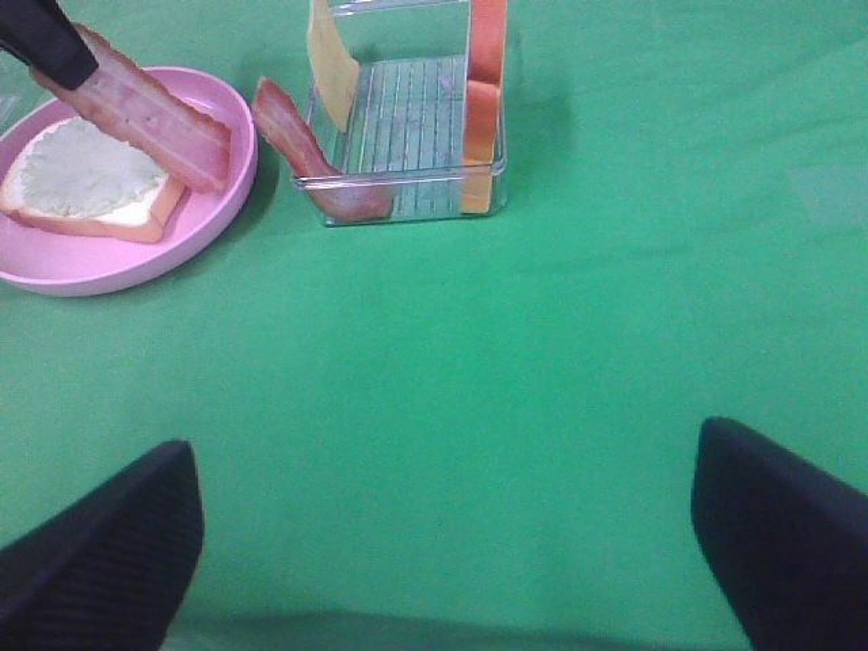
With x right, y down, z forward as the camera axes, give the position of the bacon strip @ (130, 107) relative to the gripper's fingertips in centimetres.
(-17.7, -14.4, 27.9)

Estimate the bread slice's position minus the fingertip point, component-wise along the camera axes x right, y down, z forward, in centimetres.
(-23.3, -10.9, 32.7)

